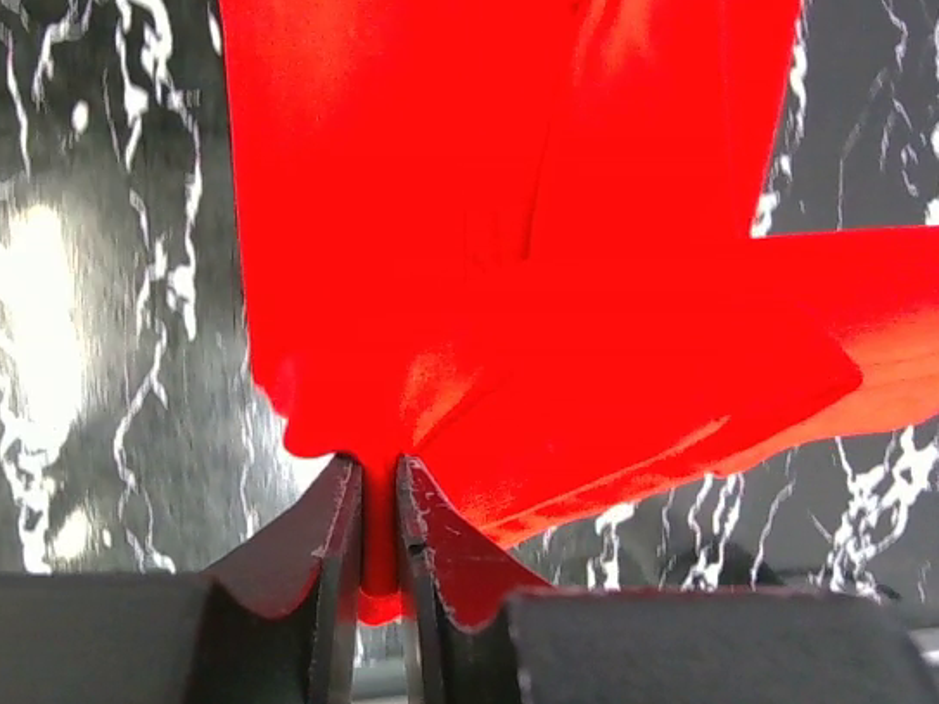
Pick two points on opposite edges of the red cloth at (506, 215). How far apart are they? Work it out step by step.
True span ≈ 25.3 cm
Endpoints: (249, 313), (777, 114)
Apparent span = sqrt((777 - 249)^2 + (313 - 114)^2) = 564 px
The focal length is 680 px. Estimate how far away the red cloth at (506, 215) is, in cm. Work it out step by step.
Depth = focal length * true span / apparent span = 680 * 25.3 / 564 = 30.5 cm
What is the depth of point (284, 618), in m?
0.062
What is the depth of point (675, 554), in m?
0.374
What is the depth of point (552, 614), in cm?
3.9
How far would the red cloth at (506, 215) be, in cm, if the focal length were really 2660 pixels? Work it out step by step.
Depth = focal length * true span / apparent span = 2660 * 25.3 / 564 = 119.3 cm
